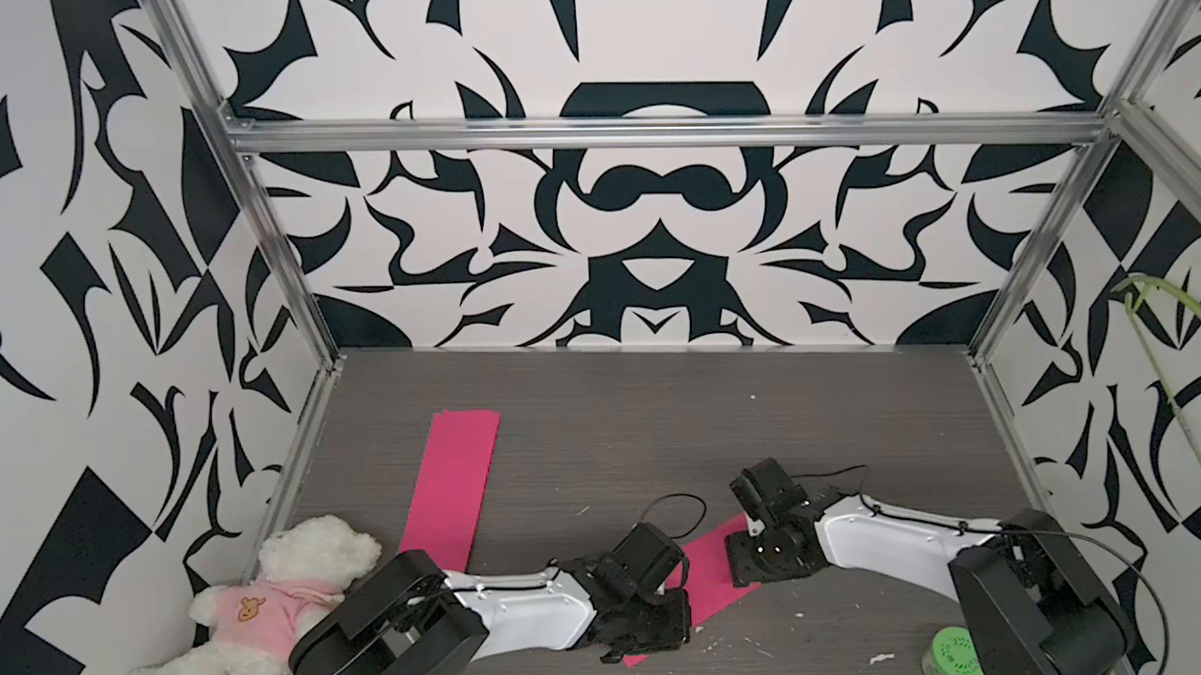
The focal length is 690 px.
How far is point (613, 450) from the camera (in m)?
1.098
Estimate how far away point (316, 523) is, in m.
0.912
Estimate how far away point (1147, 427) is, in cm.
88.7
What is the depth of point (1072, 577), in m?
0.512
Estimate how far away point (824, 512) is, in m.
0.691
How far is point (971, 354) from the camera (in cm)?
125.9
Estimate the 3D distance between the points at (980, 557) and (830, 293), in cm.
74.9
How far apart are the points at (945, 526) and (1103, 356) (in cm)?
60.1
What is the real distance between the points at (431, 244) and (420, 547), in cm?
47.7
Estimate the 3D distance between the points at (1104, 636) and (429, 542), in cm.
78.9
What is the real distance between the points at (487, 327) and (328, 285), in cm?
27.0
